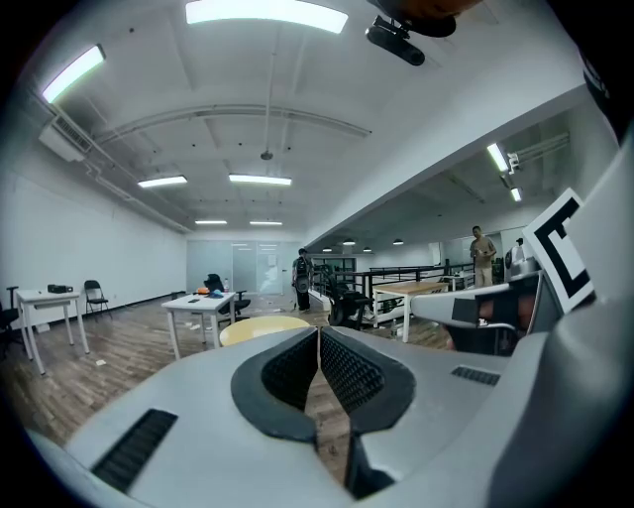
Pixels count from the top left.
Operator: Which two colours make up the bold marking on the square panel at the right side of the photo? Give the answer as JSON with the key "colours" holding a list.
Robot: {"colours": ["black", "white"]}
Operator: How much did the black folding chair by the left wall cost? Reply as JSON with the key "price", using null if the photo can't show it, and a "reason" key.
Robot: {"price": null, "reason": "The photo can't show what the chair cost."}
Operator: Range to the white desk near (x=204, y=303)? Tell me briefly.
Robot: Maybe 1.32 m.
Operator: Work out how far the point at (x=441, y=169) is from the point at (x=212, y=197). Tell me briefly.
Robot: About 6.45 m, straight-line.
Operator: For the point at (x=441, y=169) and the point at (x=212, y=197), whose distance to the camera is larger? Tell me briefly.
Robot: The point at (x=212, y=197) sits farther back.
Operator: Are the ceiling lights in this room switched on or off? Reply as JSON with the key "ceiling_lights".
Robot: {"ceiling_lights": "on"}
